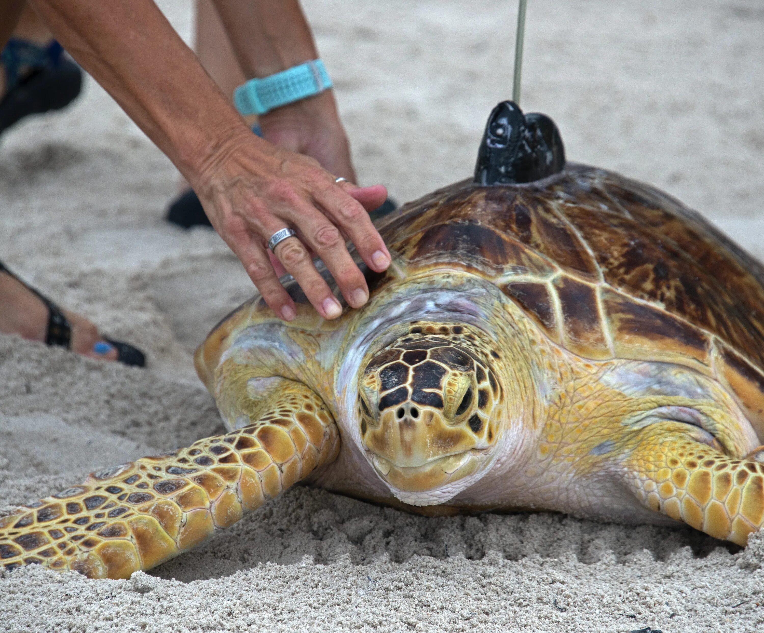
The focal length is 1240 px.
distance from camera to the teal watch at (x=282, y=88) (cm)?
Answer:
around 79.1 cm
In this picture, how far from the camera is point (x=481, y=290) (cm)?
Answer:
around 59.2 cm
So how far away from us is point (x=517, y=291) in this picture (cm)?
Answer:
around 59.2 cm
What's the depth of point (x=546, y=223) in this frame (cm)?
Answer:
around 62.7 cm
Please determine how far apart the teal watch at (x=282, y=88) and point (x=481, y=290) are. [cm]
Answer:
around 26.4 cm
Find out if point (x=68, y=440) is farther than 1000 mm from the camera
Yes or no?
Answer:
no
